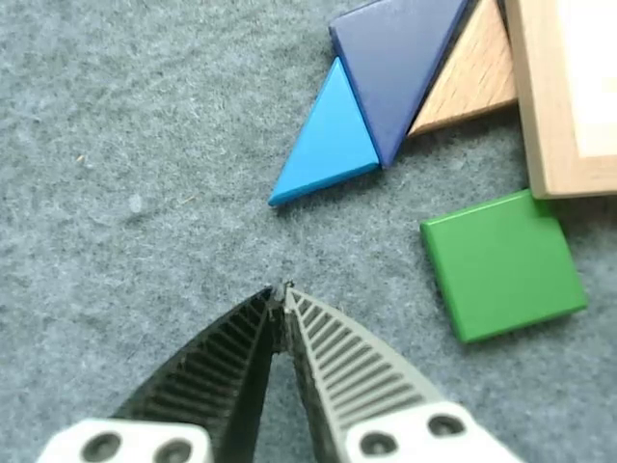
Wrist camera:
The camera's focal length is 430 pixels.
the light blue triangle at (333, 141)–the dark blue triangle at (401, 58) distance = 3 cm
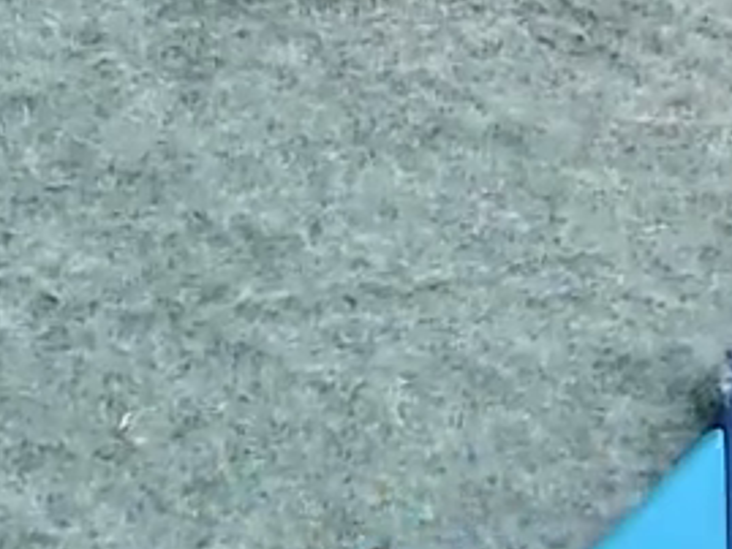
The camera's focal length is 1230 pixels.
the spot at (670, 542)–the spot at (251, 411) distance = 6 cm
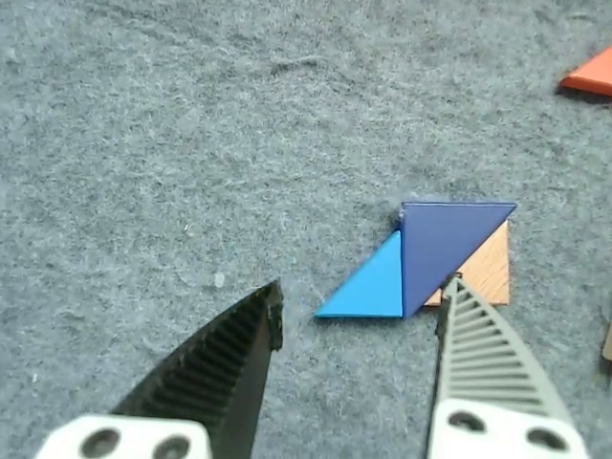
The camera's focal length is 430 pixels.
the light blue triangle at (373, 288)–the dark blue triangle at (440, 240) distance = 3 cm
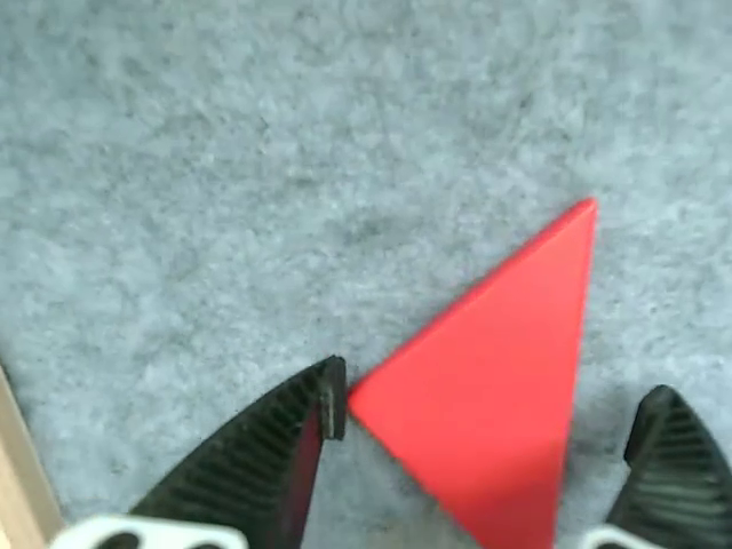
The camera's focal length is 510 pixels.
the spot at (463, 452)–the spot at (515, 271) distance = 4 cm
